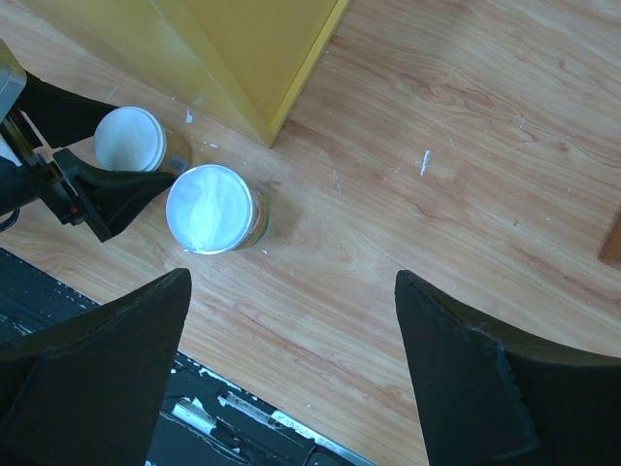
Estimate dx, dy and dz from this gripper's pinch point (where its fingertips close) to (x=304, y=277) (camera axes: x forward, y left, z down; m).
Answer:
(0.242, -0.003, 0.029)

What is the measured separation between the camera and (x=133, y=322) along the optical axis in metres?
0.10

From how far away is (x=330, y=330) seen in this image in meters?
0.39

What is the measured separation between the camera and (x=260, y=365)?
39.2 centimetres

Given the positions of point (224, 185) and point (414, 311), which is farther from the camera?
point (224, 185)

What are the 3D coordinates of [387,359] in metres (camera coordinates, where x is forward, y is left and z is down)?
(0.381, -0.081, 0.131)

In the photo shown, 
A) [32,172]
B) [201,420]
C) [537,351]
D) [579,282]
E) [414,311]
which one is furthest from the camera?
[201,420]

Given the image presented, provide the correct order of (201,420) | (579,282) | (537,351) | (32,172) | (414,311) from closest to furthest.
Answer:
1. (537,351)
2. (414,311)
3. (32,172)
4. (579,282)
5. (201,420)

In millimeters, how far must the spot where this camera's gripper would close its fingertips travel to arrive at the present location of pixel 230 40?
153

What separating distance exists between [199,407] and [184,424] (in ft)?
0.08

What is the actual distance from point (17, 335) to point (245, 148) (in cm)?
32.5

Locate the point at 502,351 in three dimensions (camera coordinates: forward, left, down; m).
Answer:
(0.069, -0.036, 0.022)

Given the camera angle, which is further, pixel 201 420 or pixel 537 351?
pixel 201 420

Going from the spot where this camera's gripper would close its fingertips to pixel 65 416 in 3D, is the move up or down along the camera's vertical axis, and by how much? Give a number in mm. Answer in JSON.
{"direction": "down", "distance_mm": 19}

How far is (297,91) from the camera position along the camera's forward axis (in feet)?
1.25

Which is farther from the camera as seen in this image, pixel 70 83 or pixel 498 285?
pixel 70 83

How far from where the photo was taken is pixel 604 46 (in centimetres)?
36.9

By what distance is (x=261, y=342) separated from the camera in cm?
39.3

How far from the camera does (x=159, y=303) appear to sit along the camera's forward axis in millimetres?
123

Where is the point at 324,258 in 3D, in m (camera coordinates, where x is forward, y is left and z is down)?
(0.389, -0.017, 0.029)

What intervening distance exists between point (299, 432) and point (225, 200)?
252 mm

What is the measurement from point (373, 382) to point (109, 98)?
41.7 centimetres

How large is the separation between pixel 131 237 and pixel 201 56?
27.0 cm

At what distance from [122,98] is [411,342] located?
418 mm

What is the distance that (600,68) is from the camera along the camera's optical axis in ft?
1.21

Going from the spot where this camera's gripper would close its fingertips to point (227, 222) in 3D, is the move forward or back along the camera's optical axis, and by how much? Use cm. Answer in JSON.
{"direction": "forward", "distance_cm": 16.1}

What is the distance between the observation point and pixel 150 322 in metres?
0.12
